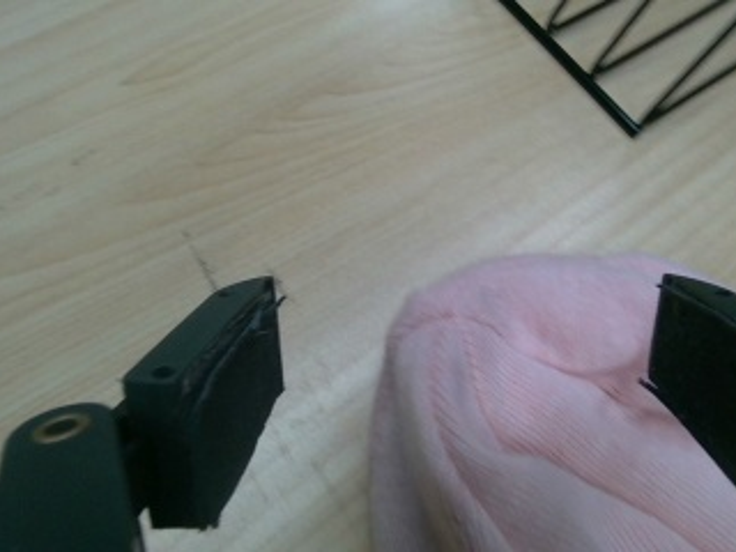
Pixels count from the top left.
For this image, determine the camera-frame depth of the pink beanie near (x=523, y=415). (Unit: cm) Maybe 14.1 cm.
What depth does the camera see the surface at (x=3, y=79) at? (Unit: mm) It's about 227 mm away.
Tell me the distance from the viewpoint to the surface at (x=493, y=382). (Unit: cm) The surface at (x=493, y=382) sits about 14.4 cm away.
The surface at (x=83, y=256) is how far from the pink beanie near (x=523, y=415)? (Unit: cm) Looks like 16.8 cm.
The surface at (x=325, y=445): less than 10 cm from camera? No
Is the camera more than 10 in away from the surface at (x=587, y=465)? No
